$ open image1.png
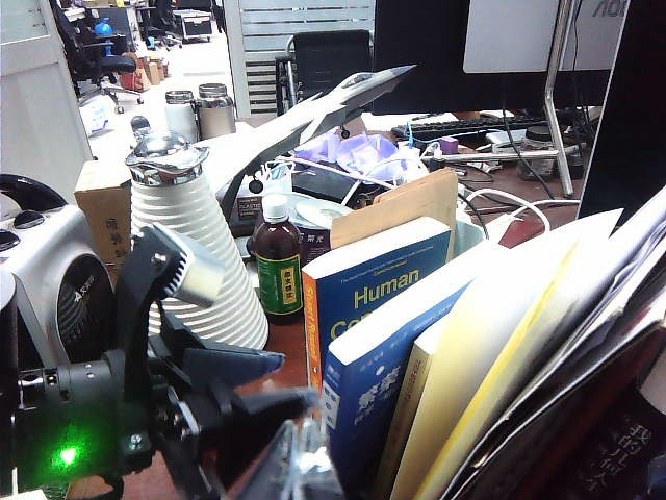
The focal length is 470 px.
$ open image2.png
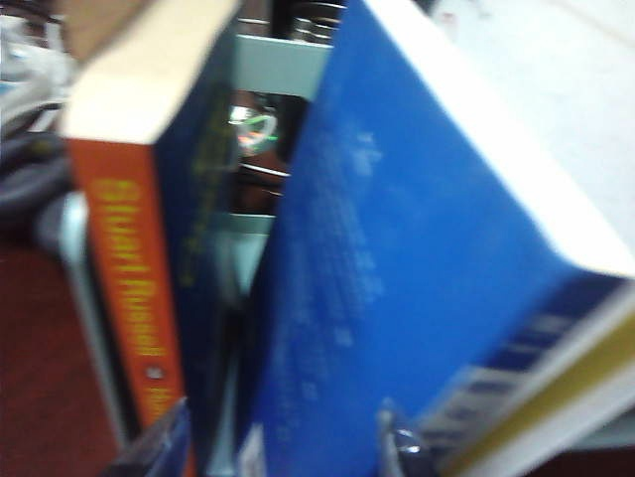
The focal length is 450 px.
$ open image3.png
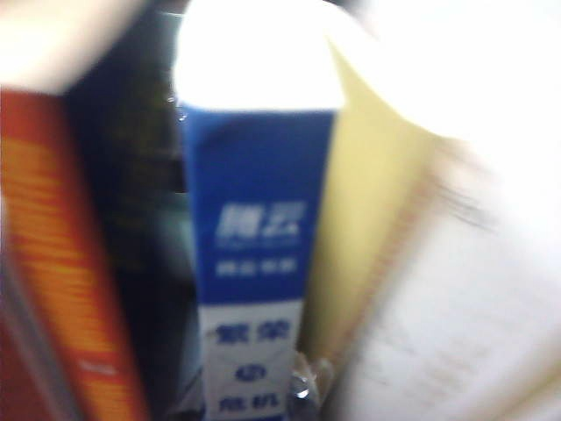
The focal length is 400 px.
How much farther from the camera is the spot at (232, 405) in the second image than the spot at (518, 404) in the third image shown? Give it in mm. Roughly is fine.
155 mm
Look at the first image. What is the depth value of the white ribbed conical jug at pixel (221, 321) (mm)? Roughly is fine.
538 mm
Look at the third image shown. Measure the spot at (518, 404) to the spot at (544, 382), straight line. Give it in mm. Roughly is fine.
13 mm
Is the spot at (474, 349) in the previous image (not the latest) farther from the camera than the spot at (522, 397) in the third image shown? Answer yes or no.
no
